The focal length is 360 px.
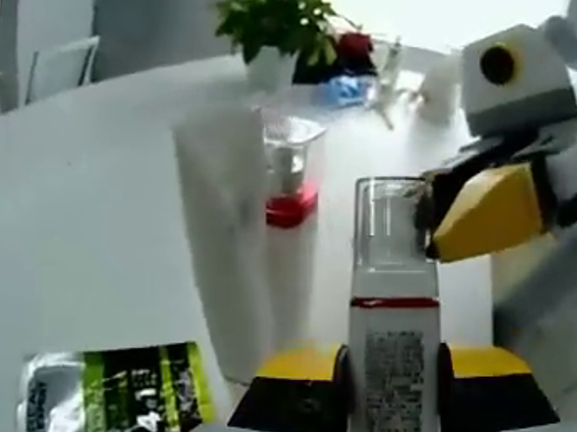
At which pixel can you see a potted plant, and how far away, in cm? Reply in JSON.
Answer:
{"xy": [281, 22], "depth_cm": 84.0}

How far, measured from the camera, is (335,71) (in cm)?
103.1

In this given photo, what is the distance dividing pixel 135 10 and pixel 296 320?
310.1cm

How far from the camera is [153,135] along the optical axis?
2.021 ft

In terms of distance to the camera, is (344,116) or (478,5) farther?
(478,5)

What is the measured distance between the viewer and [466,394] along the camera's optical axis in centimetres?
7.0

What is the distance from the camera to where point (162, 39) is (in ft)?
8.09

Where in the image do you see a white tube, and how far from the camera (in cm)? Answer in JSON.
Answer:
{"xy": [241, 241], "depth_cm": 15.1}

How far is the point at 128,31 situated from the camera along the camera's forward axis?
2529 millimetres

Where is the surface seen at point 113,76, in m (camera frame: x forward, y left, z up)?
(2.787, 1.665, 1.183)

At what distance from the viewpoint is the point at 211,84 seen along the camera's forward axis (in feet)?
3.27

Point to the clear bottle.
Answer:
(394,392)

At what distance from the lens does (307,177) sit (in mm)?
195

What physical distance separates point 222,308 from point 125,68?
125.81 inches

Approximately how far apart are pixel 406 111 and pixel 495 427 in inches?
35.93

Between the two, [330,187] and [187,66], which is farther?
[187,66]

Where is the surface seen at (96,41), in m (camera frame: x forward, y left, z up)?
(1.103, 0.780, 0.622)

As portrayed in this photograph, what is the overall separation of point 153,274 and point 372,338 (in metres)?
0.27

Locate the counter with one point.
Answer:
[9,232]

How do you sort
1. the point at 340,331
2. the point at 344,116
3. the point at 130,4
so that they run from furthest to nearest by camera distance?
the point at 130,4 → the point at 344,116 → the point at 340,331

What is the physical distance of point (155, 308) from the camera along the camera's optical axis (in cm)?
28.4
